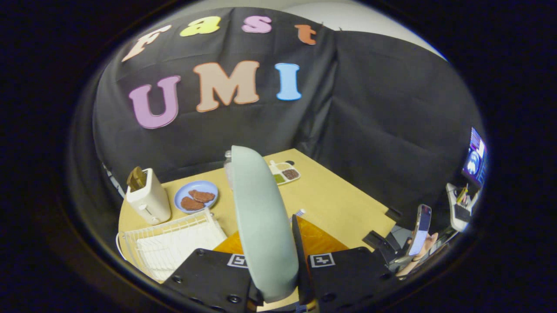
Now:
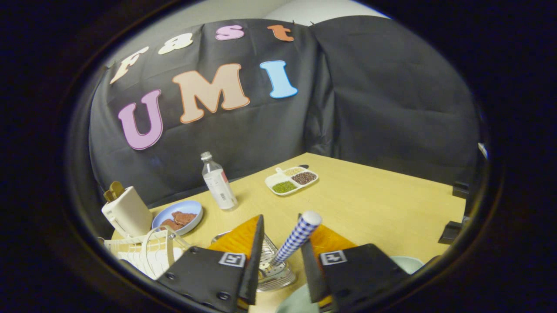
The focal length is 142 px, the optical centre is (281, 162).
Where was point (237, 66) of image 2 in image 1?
[256, 64]
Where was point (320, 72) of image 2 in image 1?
[326, 80]
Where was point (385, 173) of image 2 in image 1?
[346, 182]
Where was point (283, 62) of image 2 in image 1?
[297, 67]
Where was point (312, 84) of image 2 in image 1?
[315, 91]
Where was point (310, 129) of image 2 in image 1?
[302, 129]
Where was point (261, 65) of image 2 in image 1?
[276, 66]
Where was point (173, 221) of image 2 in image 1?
[192, 198]
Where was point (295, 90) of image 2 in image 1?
[299, 95]
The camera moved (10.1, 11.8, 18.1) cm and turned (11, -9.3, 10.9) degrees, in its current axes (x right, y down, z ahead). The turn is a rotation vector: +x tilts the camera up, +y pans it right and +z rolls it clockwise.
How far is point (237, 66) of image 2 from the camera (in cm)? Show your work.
In image 1: (256, 64)
Lens distortion: too large to triangulate
Depth: about 59.9 cm
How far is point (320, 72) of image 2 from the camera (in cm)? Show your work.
In image 1: (326, 80)
Lens distortion: too large to triangulate
Depth: about 83.9 cm
